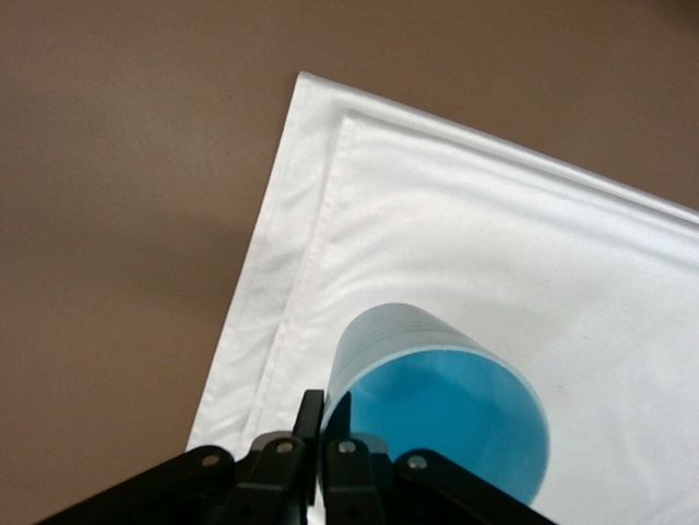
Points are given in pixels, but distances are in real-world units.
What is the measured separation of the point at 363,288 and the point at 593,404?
226mm

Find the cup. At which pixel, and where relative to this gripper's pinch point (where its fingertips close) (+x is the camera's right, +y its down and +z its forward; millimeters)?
(438, 405), offset (53, 6, 46)

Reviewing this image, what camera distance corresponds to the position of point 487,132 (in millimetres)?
326

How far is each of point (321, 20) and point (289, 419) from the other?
31.6 centimetres

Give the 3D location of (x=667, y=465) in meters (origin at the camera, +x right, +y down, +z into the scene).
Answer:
(0.282, 0.177, 0.377)

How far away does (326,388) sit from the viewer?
0.35 m

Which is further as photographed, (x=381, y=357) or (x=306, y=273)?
(x=306, y=273)

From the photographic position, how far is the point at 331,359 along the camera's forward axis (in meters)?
0.35

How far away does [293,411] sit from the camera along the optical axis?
0.35 meters

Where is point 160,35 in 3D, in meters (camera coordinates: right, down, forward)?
(-0.142, -0.170, 0.309)

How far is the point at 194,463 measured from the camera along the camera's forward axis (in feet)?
0.35

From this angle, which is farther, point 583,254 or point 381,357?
point 583,254

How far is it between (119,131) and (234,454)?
276 millimetres

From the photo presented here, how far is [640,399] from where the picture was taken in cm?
36.6

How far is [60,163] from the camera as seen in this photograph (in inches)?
12.61

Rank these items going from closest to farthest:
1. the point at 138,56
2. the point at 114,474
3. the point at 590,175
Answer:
1. the point at 138,56
2. the point at 590,175
3. the point at 114,474

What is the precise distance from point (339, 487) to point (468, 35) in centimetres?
32.7

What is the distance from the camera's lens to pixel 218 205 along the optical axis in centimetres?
32.9
